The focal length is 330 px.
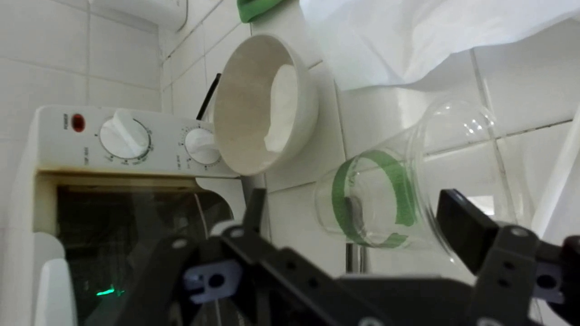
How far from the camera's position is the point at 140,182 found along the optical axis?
0.947 feet

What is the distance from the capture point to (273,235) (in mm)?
351

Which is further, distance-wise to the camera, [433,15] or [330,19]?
[330,19]

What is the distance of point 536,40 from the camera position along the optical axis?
0.645ft

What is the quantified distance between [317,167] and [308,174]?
0.014 metres

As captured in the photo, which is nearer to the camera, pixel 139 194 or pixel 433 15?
pixel 433 15

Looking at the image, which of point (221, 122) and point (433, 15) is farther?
point (221, 122)

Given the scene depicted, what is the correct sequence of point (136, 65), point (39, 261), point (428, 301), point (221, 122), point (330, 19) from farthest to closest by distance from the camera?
point (136, 65) > point (221, 122) > point (330, 19) > point (39, 261) > point (428, 301)

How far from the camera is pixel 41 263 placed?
217mm

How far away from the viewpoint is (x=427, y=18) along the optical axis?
9.07 inches

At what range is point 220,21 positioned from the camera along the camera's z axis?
1.524 feet

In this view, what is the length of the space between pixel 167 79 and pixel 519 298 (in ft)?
1.940

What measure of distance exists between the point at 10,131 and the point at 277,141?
35.8cm

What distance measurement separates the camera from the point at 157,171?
29.6cm

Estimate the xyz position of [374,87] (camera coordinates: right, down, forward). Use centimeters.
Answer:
(6.8, -6.3, 27.5)

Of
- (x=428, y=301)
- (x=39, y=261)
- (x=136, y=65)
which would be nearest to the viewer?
(x=428, y=301)

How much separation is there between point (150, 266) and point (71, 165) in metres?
0.202

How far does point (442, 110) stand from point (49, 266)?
0.912 feet

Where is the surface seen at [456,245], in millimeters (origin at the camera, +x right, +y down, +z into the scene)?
(72, 36, 144)

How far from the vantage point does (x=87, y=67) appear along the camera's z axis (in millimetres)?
510

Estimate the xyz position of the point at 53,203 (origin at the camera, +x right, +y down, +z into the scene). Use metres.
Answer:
(-0.172, 0.029, 0.241)

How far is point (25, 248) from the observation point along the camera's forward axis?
22.5 centimetres

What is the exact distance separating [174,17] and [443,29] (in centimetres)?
45.2
